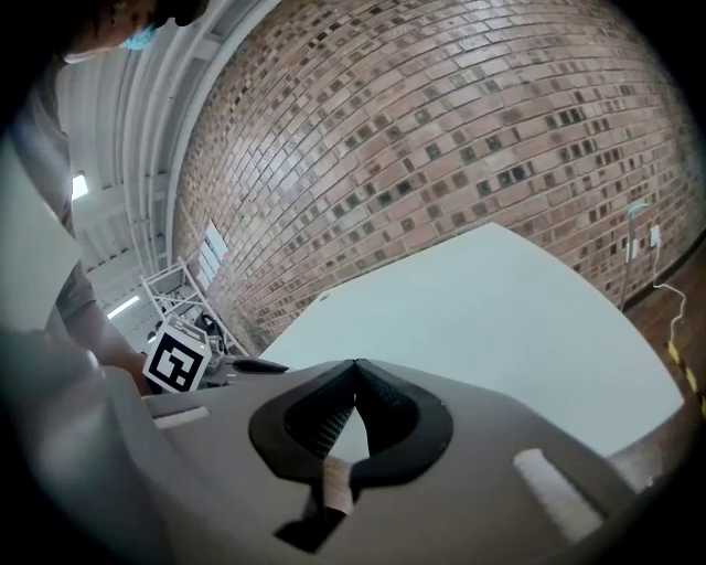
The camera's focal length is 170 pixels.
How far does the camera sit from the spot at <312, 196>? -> 64.7 centimetres
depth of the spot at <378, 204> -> 56.8 centimetres
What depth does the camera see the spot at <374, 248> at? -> 65.3 centimetres
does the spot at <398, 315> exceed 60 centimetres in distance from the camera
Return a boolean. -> False
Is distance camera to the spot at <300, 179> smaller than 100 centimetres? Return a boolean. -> True
